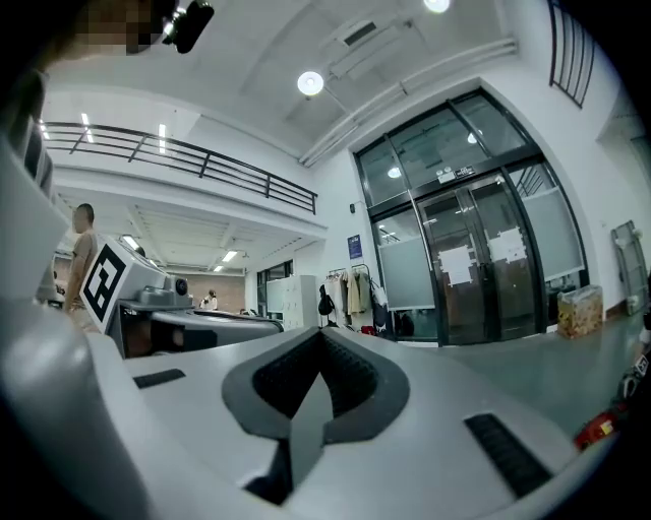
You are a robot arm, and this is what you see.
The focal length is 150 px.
1. what is distance between the spot at <388, 149> and the spot at <413, 193>
Measure in feet. Roughly is fine. Spell it out.
five feet
2. Between the spot at <377, 224> and the spot at <413, 193>, which is further from where the shot was taken?
the spot at <377, 224>
3. what's the real distance the spot at <359, 209> to the spot at <251, 175>
Measure in feet. Roughly is fine. Spell it out.
seven feet
4. depth of the spot at <414, 233>
Measure in feet. Roughly is fine. Spell it out.
eight feet
5. Guess how far the spot at <353, 181> is from the lens. Measure in feet. Roughly is fine. Spell it out.
ten feet
